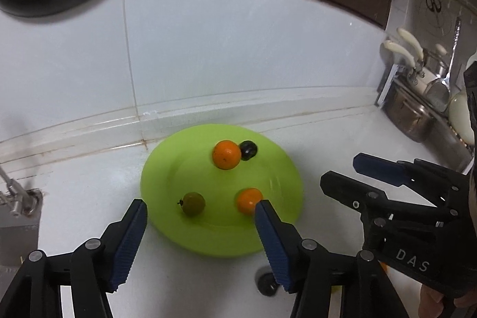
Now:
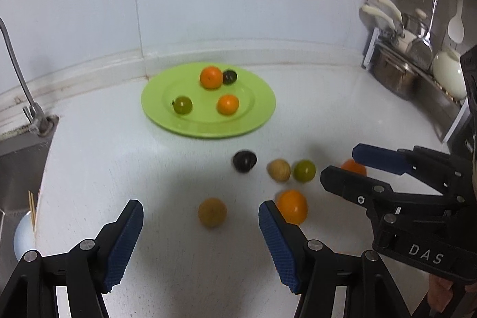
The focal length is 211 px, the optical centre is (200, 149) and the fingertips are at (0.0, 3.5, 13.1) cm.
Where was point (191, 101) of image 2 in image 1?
[203, 197]
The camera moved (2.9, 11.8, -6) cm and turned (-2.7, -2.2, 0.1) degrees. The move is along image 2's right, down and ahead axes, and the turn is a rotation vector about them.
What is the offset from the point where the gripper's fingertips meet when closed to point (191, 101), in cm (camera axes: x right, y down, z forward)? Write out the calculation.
In image 1: (203, 197)
Lens distortion: small
Corrected for the turn = (203, 197) rotated by (2.7, 2.2, -0.1) degrees = (211, 187)
Parallax in y = 187 - 101 = 86 px
Pixels from centre = 187 - 149 = 38 px
Depth = (focal length * move down - pixels from centre * move ahead) / parallax = (211 * 11.8 - 38 * (-6)) / 86 = (2489.8 - (-228)) / 86 = 2717.8 / 86 = 31.6 cm
Right of the camera ~ -1.5 cm
Down from the camera ~ -7.3 cm
From the fingertips = (right, down, depth) - fingertips = (-1.5, -7.3, 31.6) - (0.0, 3.5, 13.1) = (-1.5, -10.8, 18.5) cm
Between the fingers? no
